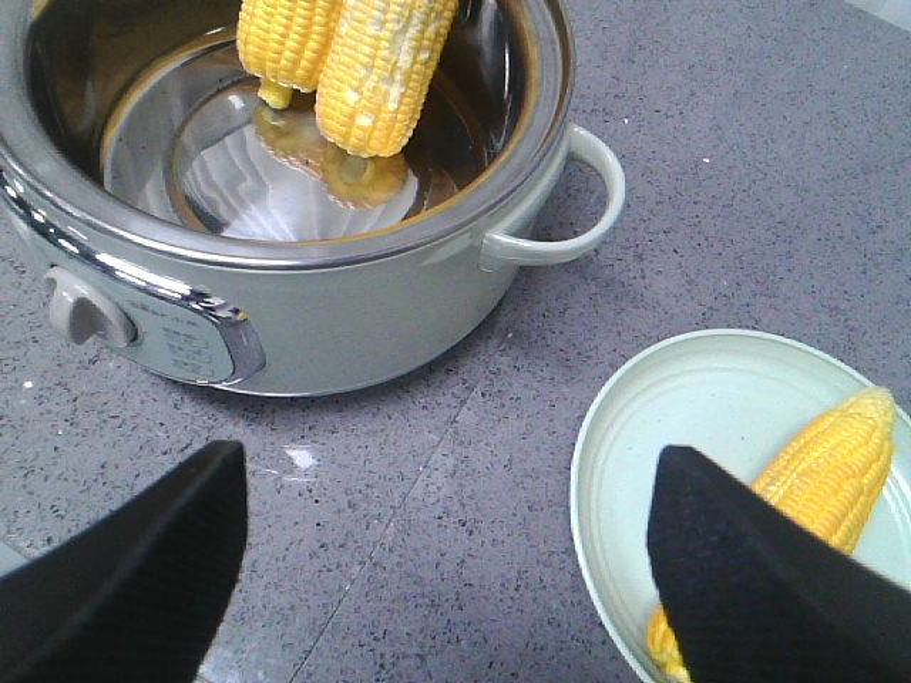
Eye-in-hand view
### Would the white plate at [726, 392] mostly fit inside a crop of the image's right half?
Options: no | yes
yes

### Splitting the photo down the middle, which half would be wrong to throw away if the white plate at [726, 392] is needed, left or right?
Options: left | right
right

